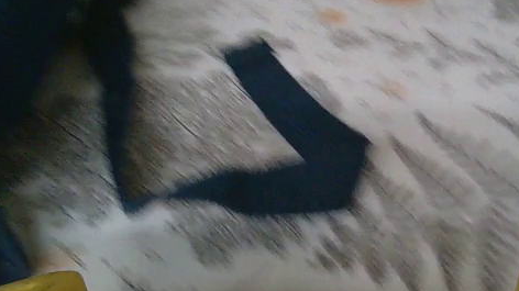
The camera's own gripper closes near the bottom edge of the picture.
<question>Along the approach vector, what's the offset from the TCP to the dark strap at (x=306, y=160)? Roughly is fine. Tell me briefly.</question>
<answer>0.09 meters or so.</answer>
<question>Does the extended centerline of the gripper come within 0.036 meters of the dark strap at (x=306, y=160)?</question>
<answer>yes</answer>
